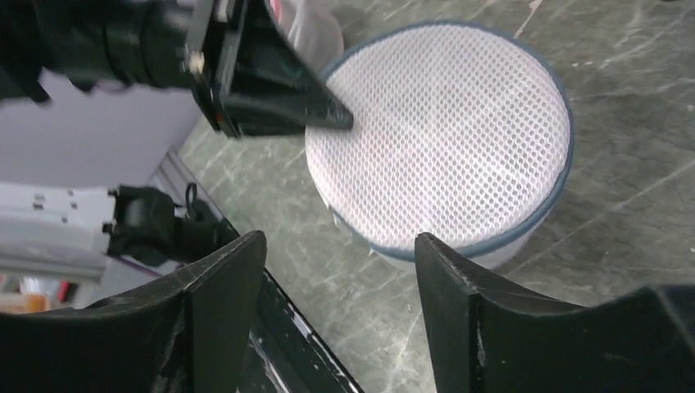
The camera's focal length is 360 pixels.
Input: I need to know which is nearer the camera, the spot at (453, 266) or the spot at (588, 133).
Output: spot at (453, 266)
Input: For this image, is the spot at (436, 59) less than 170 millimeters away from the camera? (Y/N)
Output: N.
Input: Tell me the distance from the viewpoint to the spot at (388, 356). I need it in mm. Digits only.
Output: 330
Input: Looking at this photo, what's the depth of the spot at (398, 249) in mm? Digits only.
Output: 202
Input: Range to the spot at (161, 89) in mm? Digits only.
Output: 243
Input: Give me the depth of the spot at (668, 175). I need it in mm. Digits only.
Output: 257
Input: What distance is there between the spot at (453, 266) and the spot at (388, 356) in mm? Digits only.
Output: 265
